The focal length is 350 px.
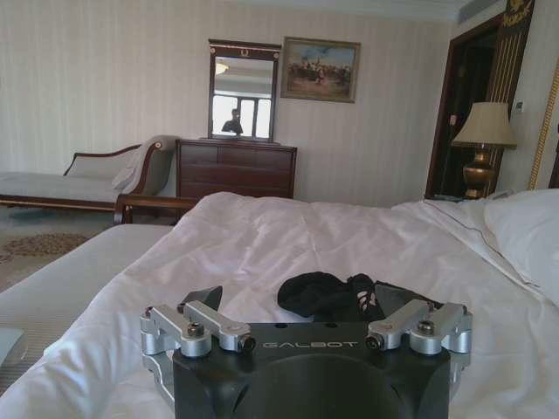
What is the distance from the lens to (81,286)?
1.078 m

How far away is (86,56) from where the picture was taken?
3502mm

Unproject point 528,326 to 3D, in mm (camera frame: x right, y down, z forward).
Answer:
(497, 227, 686)

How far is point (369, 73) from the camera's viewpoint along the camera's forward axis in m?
3.658

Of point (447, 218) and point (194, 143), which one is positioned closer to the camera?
point (447, 218)

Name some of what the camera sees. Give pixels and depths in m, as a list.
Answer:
- shirt [322,292]: 0.686 m

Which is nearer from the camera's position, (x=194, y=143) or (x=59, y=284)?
(x=59, y=284)

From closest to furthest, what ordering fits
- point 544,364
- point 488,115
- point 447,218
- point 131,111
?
point 544,364, point 447,218, point 488,115, point 131,111

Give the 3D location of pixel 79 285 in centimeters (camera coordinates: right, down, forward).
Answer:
(-64.5, 22.6, 109.0)

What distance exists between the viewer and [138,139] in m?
3.699

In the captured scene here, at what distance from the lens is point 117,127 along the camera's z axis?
3666mm

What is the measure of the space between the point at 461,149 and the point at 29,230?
423.7 centimetres

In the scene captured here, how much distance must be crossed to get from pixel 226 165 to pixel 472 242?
2437mm

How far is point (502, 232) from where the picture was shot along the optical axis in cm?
121.2

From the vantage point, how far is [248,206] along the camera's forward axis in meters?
1.620

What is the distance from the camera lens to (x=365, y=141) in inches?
149.98

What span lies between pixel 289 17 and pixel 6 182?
10.244 ft

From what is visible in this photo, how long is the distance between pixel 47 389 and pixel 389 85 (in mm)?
3929
